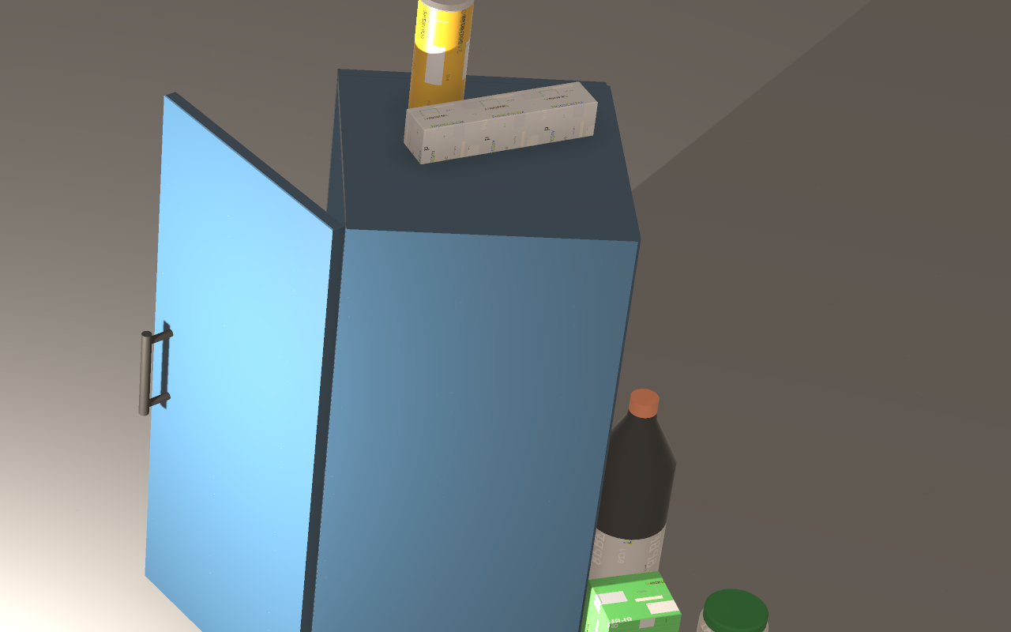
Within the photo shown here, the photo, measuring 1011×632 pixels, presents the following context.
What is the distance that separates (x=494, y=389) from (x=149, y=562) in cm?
56.6

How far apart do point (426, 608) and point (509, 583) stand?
0.090m

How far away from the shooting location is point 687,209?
3.924 metres

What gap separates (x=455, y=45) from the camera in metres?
2.800

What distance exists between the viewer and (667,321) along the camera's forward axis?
3.703 meters

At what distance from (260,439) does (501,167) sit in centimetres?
37.3

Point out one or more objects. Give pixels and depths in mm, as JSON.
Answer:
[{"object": "box", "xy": [499, 122], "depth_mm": 2803}]

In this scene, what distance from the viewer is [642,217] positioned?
3.896 m

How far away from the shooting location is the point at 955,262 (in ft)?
12.743

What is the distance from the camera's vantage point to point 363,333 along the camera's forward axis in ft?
9.044

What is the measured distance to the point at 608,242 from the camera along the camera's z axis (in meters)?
2.717

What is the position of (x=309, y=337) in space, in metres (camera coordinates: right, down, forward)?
(-0.186, 0.021, 2.775)

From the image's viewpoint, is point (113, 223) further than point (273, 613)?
Yes

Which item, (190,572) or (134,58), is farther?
(134,58)

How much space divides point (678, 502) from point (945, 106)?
3.480 ft

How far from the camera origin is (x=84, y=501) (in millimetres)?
3297

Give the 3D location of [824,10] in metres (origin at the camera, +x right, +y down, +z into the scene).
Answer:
(0.483, -0.462, 4.419)

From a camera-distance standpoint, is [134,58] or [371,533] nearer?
[371,533]
